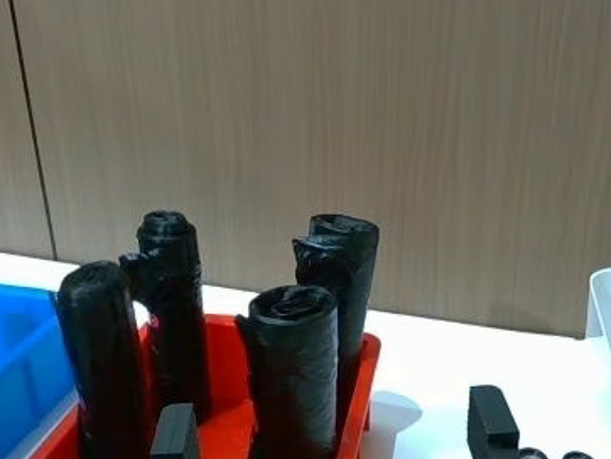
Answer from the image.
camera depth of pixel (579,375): 22.1 in
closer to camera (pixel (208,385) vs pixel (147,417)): Pixel (147,417)
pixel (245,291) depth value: 27.9 in
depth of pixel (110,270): 14.7 in
